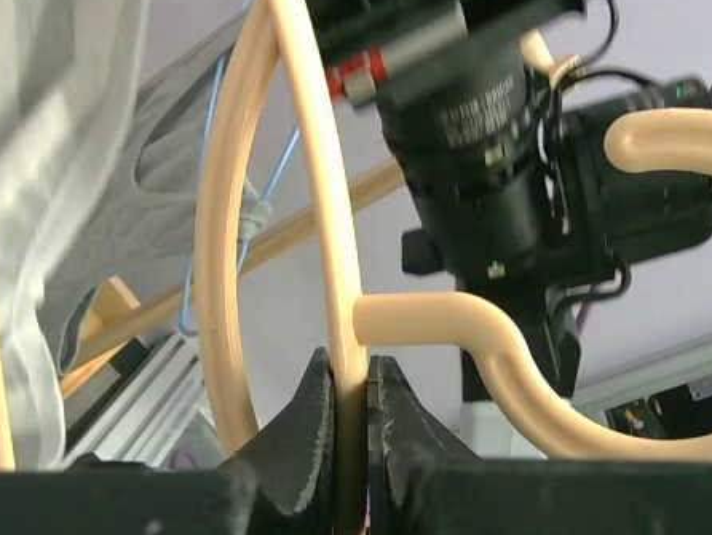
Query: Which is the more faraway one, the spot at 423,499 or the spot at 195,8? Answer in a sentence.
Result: I think the spot at 195,8.
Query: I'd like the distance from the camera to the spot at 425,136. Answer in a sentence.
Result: Its depth is about 22.5 cm.
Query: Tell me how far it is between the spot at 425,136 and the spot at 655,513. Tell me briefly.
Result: About 20.2 cm, straight-line.
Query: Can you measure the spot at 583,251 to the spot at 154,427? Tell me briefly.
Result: Looks like 61.0 cm.
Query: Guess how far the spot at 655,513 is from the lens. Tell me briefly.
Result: Somewhere near 3.2 cm.
